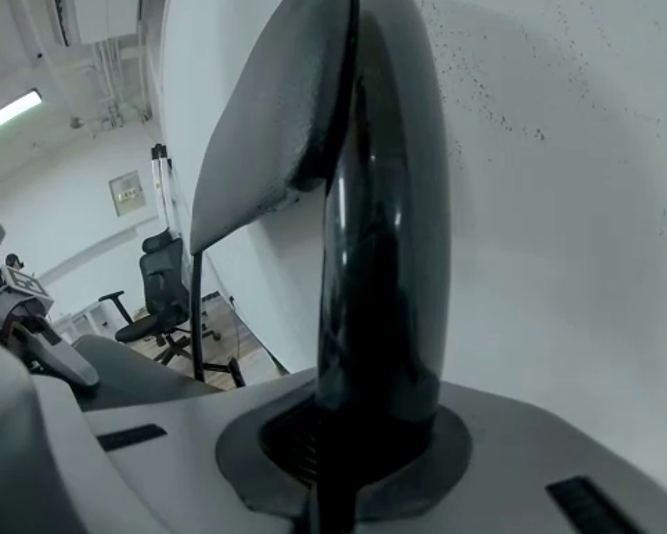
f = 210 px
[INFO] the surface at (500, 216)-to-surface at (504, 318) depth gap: 2.5 cm
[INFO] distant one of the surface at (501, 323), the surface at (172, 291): the surface at (172, 291)
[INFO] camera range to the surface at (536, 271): 10.0 cm
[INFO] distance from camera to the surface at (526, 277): 10.7 cm
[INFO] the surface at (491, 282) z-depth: 12.9 cm
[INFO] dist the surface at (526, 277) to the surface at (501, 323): 4.7 cm
